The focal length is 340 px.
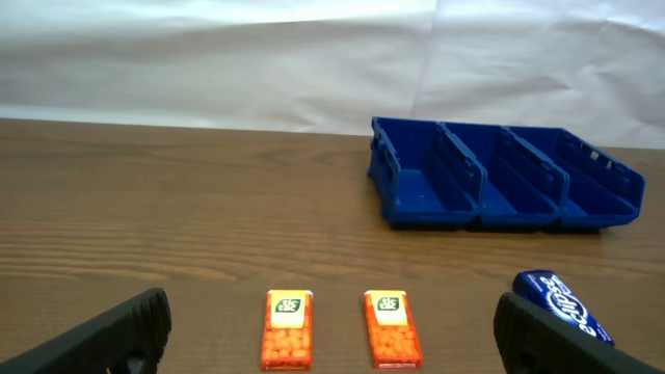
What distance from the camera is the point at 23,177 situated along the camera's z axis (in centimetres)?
42.4

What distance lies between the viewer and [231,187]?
17.60 inches

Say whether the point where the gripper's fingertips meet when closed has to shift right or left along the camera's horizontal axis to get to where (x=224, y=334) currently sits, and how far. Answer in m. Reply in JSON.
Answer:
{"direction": "left", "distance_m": 0.080}

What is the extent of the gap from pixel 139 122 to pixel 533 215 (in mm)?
614

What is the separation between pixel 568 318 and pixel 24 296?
45.3 cm

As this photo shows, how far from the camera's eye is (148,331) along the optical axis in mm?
90

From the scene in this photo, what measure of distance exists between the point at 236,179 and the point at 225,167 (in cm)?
3.5

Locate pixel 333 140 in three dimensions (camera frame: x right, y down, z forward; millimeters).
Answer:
(14, -84, 601)

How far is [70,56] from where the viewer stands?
1.728 feet

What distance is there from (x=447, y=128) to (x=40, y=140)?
60.3 cm

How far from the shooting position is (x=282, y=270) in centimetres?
33.1

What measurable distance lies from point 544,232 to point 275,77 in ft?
1.471

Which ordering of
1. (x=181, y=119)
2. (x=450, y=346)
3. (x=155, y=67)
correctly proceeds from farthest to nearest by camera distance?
(x=181, y=119)
(x=155, y=67)
(x=450, y=346)

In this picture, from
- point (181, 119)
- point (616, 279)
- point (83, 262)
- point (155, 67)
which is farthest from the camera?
point (181, 119)

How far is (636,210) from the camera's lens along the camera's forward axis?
38.6cm

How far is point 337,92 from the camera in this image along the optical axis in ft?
1.864

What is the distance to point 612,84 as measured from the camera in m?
0.590

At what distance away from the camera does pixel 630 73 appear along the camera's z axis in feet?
1.915

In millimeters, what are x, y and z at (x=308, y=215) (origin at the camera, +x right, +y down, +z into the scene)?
(-21, 34, 410)

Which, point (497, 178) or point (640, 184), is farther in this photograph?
point (497, 178)

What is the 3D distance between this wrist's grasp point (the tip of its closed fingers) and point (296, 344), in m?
0.179

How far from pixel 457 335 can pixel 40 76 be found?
0.699 metres

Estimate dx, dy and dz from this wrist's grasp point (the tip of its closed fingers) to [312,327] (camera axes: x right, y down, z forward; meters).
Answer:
(-0.011, 0.080, 0.183)

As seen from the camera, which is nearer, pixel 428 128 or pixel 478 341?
pixel 478 341

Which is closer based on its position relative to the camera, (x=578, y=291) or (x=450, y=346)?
(x=450, y=346)

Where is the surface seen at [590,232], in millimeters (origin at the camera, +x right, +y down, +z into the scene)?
(345, 57, 433)

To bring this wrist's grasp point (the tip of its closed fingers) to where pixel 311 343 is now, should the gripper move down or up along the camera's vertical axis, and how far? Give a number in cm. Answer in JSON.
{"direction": "down", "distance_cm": 8.4}
